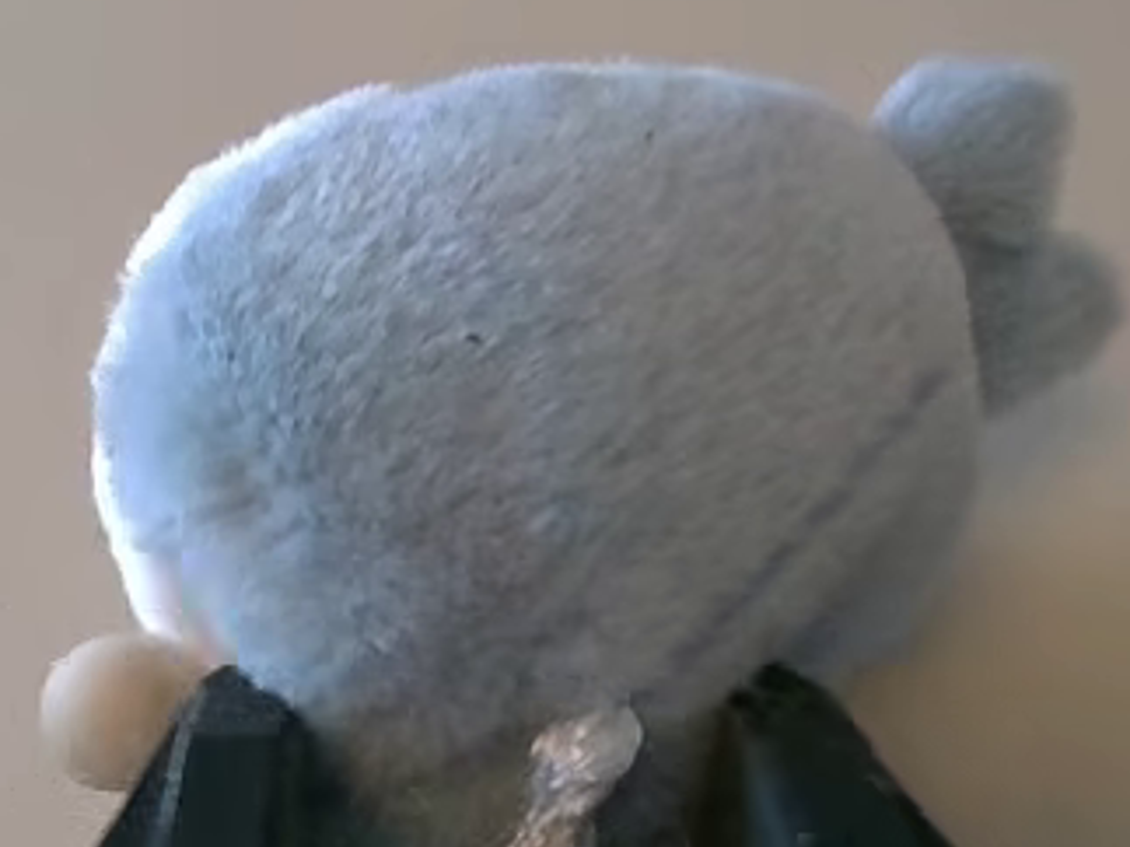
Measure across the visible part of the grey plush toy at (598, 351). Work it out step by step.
Physical size ≈ 6.1 cm
Opposite edges: (549, 67), (682, 825)
Size in the image = √((682 − 549)² + (825 − 67)²) = 770 px
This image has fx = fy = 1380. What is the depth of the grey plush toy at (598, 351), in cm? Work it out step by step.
Depth = focal length × physical size / size in the image = 1380 × 6.1 / 770 = 10.9 cm
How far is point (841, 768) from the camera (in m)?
0.096
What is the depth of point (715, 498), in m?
0.103
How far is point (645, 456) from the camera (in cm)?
10.2
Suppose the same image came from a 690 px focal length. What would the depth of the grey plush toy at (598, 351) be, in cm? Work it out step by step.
Depth = focal length × physical size / size in the image = 690 × 6.1 / 770 = 5.5 cm
